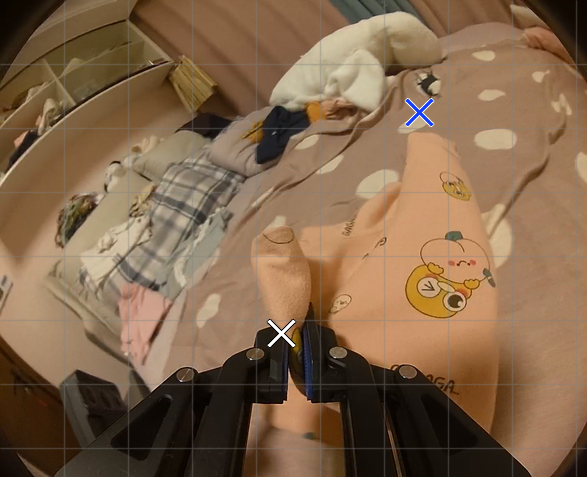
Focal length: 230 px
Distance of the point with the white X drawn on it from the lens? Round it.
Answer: 9 cm
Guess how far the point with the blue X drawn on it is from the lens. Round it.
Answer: 33 cm
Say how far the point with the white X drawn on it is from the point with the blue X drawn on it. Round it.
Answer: 47 cm
